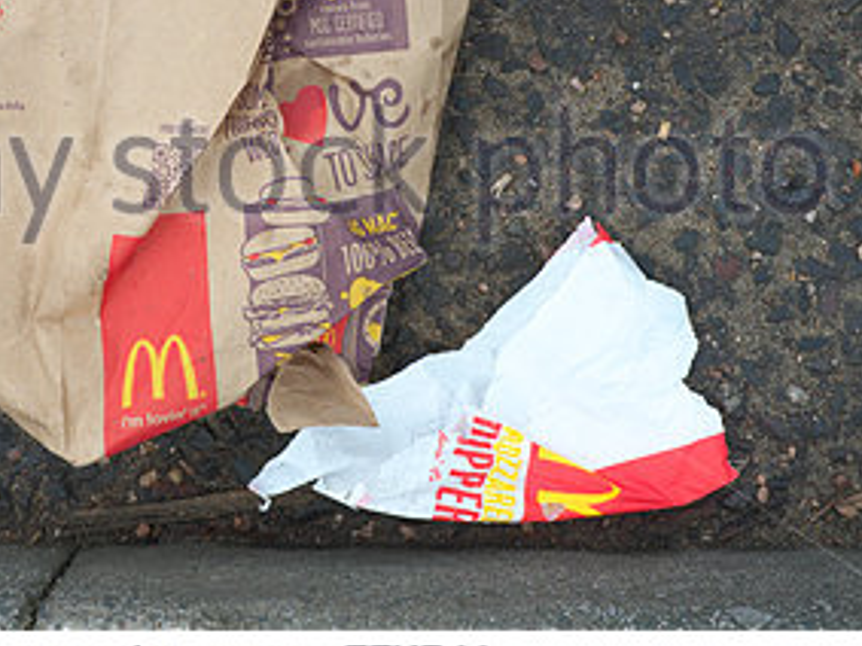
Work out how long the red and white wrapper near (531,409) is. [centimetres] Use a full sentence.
The object referred to as the red and white wrapper near (531,409) is roughly 19.0 cm long.
